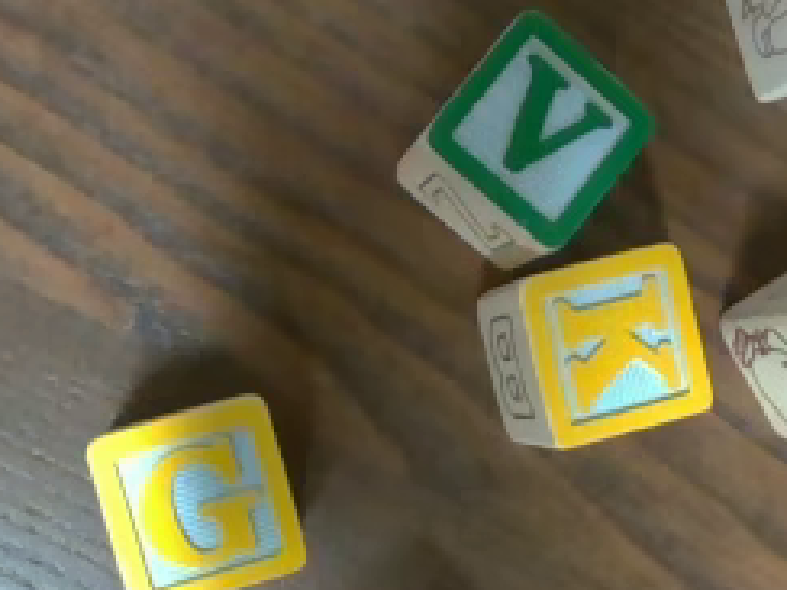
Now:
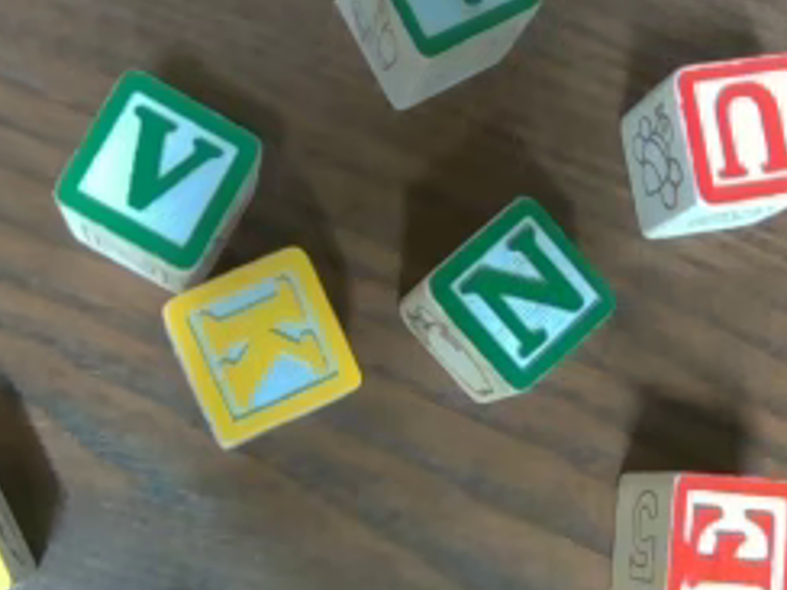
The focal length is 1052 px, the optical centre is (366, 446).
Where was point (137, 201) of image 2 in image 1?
[512, 161]
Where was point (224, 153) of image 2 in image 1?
[613, 124]
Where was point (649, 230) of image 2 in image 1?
out of view
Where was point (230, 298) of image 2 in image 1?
[592, 288]
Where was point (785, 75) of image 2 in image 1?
out of view
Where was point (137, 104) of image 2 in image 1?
[531, 51]
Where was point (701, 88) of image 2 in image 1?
out of view
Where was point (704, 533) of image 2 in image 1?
out of view
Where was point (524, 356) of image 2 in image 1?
out of view
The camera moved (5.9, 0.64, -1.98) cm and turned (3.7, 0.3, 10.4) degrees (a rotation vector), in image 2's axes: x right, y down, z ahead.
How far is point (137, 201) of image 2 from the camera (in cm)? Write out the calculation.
In image 1: (512, 161)
Lens distortion: small
With the camera's turn undone = (512, 161) rotated by (-3.7, -0.3, -10.4) degrees = (457, 212)
Shift in x = 457 − 137 = 320 px
Pixels from centre = 457 − 366 = 91 px
Depth = (focal length × move right − pixels from centre × move ahead) / shift = (1052 × 5.9 − 91 × (-1.98)) / 320 = (6206.8 − (-180.18)) / 320 = 6386.98 / 320 = 20.0 cm
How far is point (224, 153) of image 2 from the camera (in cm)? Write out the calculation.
In image 1: (613, 124)
Lens distortion: small
With the camera's turn undone = (613, 124) rotated by (-3.7, -0.3, -10.4) degrees = (548, 159)
Shift in x = 548 − 224 = 324 px
Pixels from centre = 548 − 366 = 182 px
Depth = (focal length × move right − pixels from centre × move ahead) / shift = (1052 × 5.9 − 182 × (-1.98)) / 324 = (6206.8 − (-360.36)) / 324 = 6567.16 / 324 = 20.3 cm
